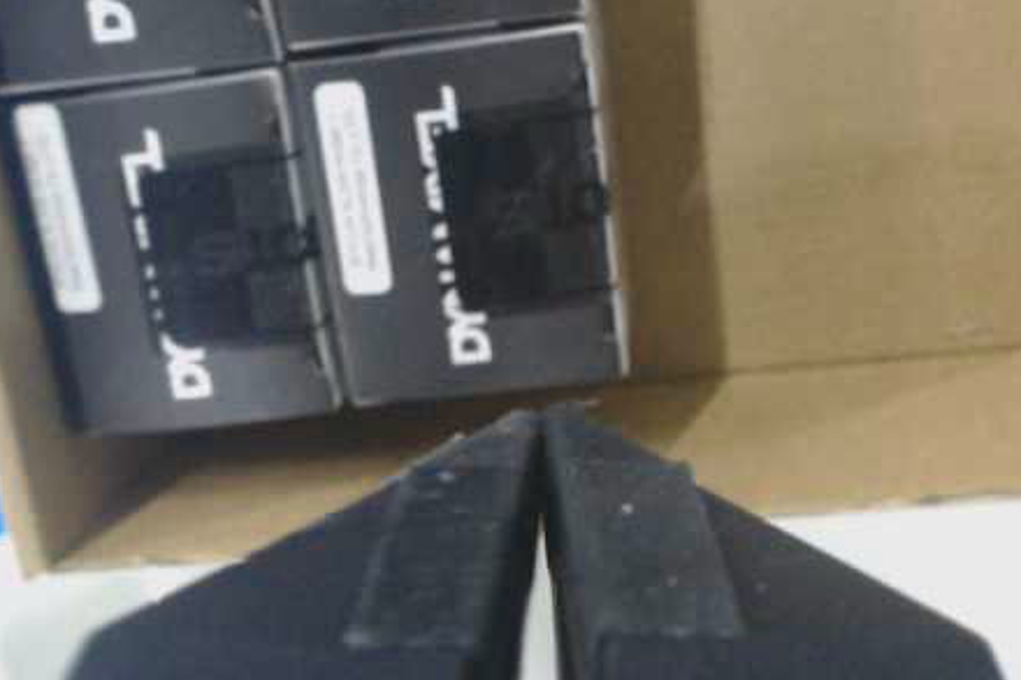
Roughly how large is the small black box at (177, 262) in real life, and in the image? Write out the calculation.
True size: about 5.7 cm
Opposite edges: (147, 90), (207, 426)
Apparent size = sqrt((207 - 147)^2 + (426 - 90)^2) = 341 px
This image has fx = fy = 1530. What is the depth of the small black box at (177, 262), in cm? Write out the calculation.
Distance from the camera = focal length * true size / apparent size = 1530 * 5.7 / 341 = 25.6 cm
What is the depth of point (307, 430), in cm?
31.8
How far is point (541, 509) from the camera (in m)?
0.152
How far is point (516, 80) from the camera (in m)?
0.246
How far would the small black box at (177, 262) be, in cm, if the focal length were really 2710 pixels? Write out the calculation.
Distance from the camera = focal length * true size / apparent size = 2710 * 5.7 / 341 = 45.3 cm
